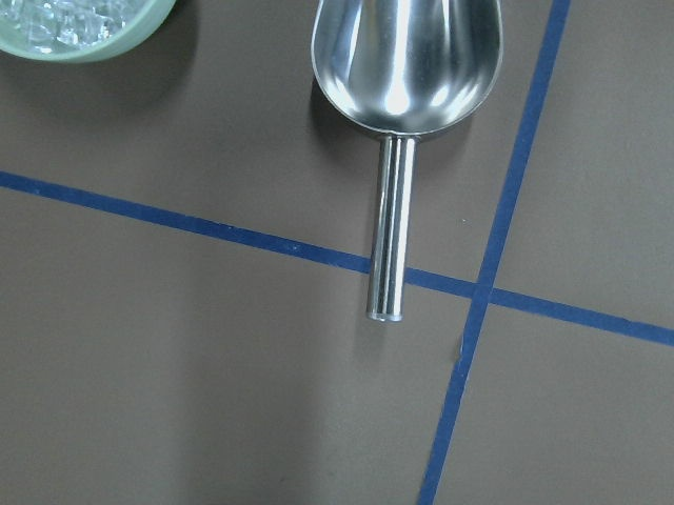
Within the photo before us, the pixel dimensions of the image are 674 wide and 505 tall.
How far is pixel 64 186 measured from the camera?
309 millimetres

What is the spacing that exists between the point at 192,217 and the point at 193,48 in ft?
0.335

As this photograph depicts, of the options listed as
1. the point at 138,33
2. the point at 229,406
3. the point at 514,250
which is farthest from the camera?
the point at 229,406

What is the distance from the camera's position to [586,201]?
0.945ft

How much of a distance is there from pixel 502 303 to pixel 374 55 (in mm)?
163

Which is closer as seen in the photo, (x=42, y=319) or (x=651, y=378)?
(x=651, y=378)

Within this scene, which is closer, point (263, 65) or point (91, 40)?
point (91, 40)

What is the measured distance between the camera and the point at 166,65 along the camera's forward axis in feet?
0.975

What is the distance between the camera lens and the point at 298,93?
294 mm

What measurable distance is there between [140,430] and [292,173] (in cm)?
19.6

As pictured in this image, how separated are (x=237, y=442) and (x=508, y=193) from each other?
0.232 m

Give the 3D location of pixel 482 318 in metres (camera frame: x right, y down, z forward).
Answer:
(0.089, 0.041, 0.298)

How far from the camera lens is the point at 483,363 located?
301 millimetres

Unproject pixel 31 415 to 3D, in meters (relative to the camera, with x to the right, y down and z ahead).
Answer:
(-0.206, 0.110, 0.325)

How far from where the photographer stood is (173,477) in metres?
0.322

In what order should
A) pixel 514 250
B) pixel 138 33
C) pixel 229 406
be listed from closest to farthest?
pixel 138 33 → pixel 514 250 → pixel 229 406

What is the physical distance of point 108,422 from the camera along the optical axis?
321mm

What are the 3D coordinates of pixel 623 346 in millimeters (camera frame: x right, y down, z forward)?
(173, 58, 294)

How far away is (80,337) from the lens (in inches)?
12.49

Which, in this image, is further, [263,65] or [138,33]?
[263,65]

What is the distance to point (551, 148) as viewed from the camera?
0.286m

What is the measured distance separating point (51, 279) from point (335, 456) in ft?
0.710
